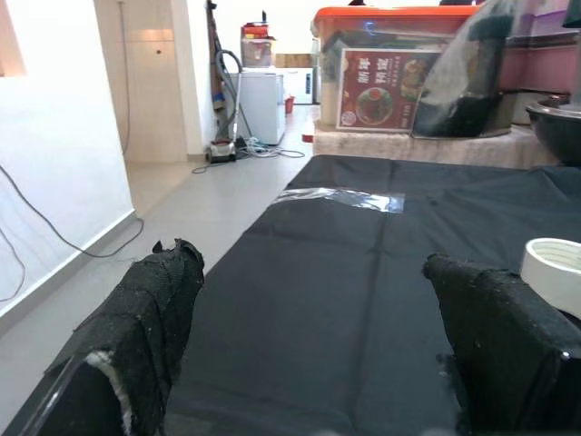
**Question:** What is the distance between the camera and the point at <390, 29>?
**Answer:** 824 mm

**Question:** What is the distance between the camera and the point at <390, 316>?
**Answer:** 267 mm

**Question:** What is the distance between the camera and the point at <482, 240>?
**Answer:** 374 mm

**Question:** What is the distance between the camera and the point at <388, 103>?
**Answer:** 876 mm

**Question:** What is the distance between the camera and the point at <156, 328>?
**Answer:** 71 mm

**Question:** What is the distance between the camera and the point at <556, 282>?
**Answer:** 274 mm

